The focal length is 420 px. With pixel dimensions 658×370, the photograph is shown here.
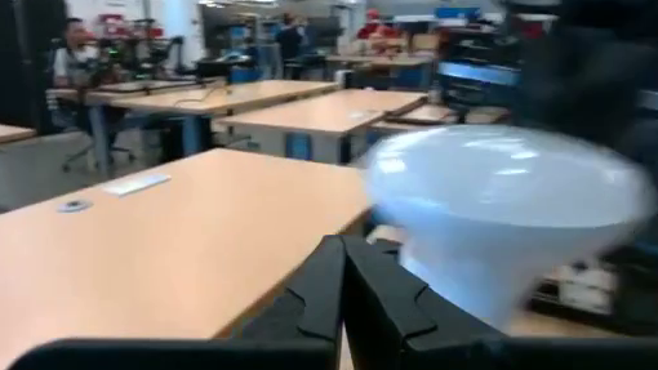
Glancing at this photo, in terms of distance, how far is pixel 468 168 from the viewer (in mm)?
152

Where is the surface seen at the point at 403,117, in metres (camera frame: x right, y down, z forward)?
(0.389, -0.355, 2.226)

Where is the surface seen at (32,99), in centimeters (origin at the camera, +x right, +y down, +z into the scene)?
(-234.3, -67.4, 315.1)

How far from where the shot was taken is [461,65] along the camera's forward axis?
0.300m

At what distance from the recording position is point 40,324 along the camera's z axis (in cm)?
55.4

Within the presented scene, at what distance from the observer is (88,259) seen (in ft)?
2.389

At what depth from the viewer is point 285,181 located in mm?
1162

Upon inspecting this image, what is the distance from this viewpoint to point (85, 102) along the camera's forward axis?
9.397 feet

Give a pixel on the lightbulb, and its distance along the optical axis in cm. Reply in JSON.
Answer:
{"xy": [498, 215], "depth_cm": 13.1}

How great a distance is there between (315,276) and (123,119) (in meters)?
3.401

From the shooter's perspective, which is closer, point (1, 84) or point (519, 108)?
point (519, 108)

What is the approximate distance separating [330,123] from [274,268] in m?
1.435

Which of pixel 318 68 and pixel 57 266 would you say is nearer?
pixel 57 266

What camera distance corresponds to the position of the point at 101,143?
3047 mm

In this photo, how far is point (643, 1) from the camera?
0.797 ft

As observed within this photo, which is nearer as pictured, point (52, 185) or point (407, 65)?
point (52, 185)

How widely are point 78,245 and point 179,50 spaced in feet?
10.565

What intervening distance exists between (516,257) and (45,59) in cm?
395.4
